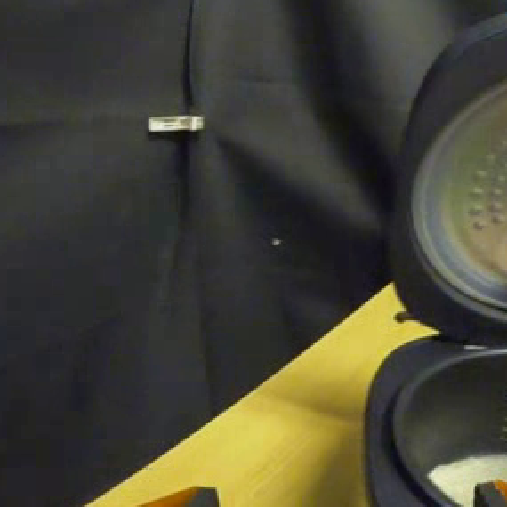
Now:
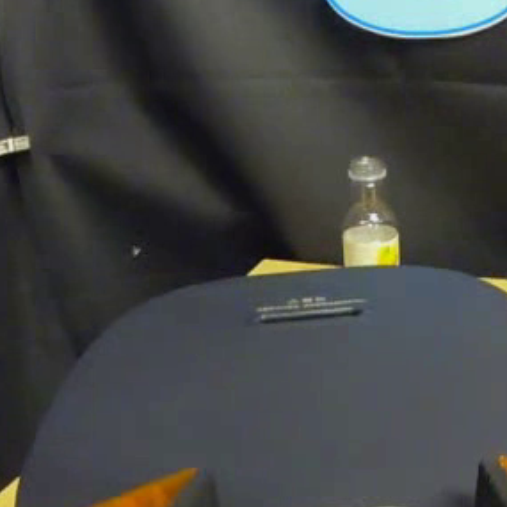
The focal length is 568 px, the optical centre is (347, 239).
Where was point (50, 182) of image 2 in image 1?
[214, 164]
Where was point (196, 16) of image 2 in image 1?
[390, 43]
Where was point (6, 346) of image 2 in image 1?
[133, 308]
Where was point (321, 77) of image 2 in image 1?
hidden
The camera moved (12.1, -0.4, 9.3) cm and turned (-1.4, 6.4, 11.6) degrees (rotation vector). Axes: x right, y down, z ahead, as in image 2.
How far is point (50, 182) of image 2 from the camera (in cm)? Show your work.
Same point in image 1: (214, 164)
Lens distortion: too large to triangulate
Depth by eye ≈ 86.3 cm
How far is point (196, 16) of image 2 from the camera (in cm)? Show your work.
Same point in image 1: (390, 43)
Lens distortion: too large to triangulate
Depth by eye ≈ 76.3 cm
